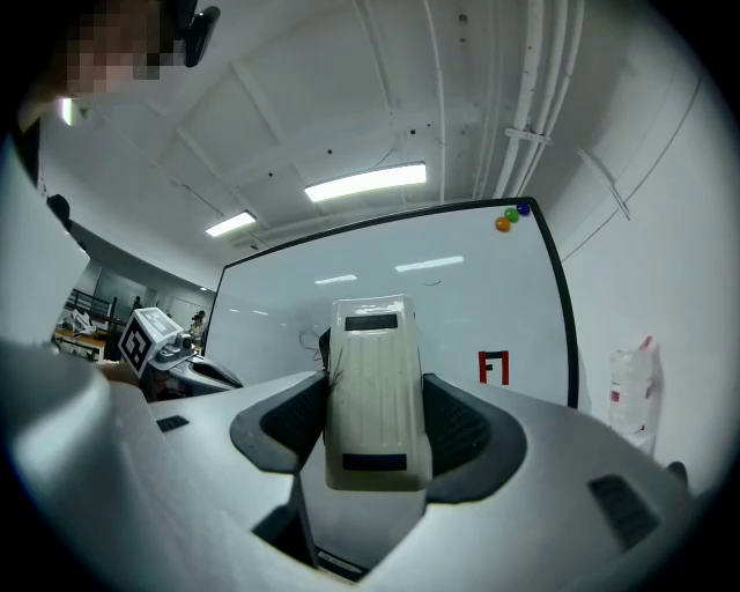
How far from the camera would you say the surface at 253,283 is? about 0.559m
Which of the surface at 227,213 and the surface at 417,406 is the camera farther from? the surface at 227,213
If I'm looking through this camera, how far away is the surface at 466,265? about 0.301m
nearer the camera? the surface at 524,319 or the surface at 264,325 the surface at 524,319
